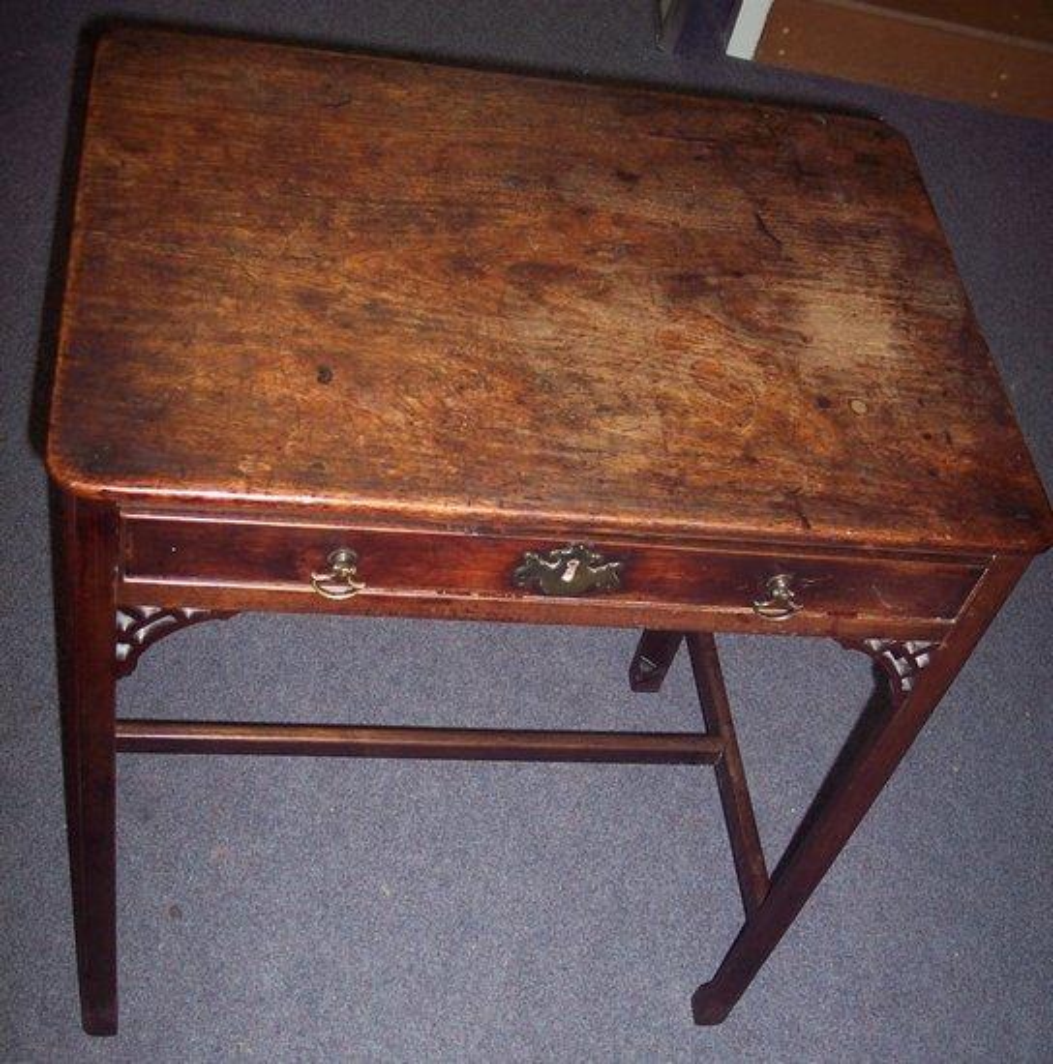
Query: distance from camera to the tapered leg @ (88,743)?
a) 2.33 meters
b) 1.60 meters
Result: b
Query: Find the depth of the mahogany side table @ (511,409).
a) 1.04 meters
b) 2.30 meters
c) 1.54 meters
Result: c
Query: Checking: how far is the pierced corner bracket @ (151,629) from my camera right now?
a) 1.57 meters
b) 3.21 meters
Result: a
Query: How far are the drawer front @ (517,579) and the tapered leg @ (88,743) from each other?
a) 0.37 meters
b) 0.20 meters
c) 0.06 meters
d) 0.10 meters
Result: a
